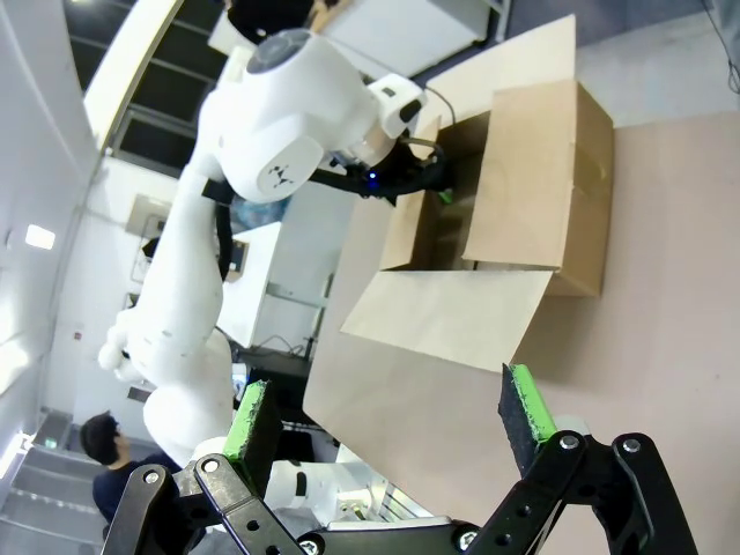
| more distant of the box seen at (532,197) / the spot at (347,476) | The spot at (347,476). |
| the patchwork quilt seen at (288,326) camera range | Patchwork quilt not found. |
